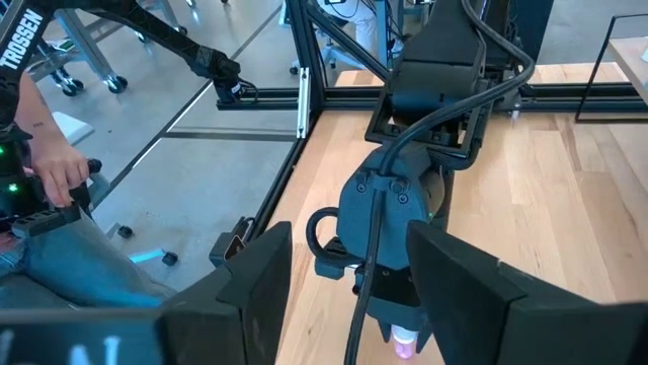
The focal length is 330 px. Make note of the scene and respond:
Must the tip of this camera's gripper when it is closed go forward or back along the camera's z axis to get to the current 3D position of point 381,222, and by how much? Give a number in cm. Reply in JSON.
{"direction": "forward", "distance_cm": 9.8}

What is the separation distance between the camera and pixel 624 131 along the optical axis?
558 mm

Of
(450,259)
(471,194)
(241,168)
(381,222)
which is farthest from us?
(241,168)

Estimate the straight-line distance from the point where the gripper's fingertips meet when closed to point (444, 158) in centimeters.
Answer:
14.7

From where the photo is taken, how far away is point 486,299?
0.07m

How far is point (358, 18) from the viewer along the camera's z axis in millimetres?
1984

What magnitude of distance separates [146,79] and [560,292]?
414.0 cm

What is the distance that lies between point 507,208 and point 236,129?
2214 mm

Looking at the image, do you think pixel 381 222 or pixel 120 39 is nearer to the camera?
pixel 381 222

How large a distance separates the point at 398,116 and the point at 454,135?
0.05 m

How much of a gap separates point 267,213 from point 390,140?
0.37 meters

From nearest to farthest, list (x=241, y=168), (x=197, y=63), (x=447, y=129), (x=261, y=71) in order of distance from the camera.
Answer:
(x=447, y=129), (x=197, y=63), (x=241, y=168), (x=261, y=71)

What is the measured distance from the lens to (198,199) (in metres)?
1.95

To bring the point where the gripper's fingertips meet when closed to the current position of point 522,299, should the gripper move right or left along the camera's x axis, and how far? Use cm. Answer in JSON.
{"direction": "right", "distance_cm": 2.6}

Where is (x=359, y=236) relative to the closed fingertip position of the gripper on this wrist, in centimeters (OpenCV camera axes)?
(1.5, 1.9, 11.0)

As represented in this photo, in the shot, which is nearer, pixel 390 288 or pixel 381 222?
pixel 381 222

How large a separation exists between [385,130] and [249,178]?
5.903 ft

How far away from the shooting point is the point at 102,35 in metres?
4.11

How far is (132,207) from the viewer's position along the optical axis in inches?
79.89

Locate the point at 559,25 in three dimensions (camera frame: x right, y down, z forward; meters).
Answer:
(1.936, -1.261, 2.622)

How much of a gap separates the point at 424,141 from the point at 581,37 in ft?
10.12

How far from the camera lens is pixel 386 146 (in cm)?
20.6

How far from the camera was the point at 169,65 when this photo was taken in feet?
12.17

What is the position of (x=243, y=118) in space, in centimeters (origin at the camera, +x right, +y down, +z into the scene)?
(-61.4, -48.7, 253.9)

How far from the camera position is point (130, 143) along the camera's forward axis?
8.639 ft

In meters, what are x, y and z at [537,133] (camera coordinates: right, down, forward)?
(0.398, -0.087, 0.597)

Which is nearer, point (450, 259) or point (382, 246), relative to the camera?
point (450, 259)
